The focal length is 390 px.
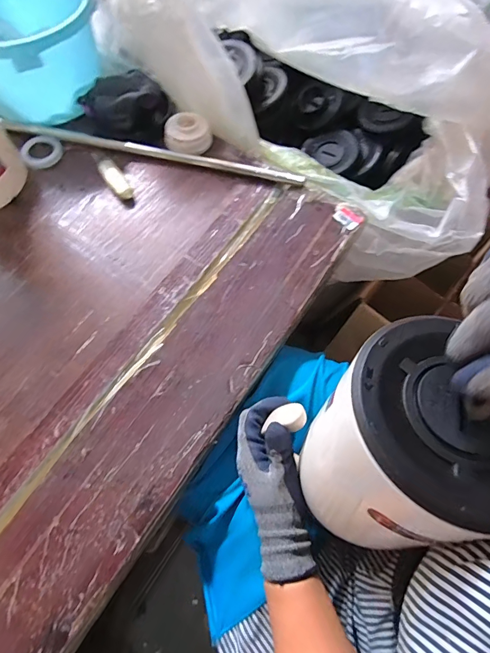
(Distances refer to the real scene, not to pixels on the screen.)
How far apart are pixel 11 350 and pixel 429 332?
0.44m

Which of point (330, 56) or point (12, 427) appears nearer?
point (12, 427)

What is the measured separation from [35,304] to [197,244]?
21.6 centimetres

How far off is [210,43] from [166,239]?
0.924 feet

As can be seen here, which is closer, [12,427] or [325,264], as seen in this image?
[12,427]

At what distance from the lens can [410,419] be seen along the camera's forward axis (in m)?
0.23

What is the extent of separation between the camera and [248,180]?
574 mm

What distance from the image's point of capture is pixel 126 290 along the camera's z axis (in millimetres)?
492

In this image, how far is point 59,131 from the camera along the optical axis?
588 millimetres

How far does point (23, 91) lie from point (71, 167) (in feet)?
0.36

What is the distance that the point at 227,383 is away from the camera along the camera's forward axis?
44.5 centimetres

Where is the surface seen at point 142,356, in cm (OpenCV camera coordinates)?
(-12.0, 3.6, 45.5)

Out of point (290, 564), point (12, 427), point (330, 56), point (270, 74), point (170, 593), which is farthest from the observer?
point (170, 593)

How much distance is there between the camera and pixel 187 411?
428 mm

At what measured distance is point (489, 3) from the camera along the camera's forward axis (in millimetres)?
1170

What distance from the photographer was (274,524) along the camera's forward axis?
36.1cm

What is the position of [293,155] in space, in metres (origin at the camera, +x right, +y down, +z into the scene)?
(0.078, -0.276, 0.628)

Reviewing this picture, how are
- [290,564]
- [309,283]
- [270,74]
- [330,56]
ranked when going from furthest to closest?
[270,74] > [330,56] > [309,283] > [290,564]

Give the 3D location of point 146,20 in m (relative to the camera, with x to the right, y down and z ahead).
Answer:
(-0.126, -0.392, 0.499)

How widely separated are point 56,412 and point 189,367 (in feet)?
0.50

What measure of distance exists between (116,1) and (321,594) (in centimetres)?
71.4

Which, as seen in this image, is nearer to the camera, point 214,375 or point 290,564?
point 290,564

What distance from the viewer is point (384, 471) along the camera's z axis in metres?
0.21
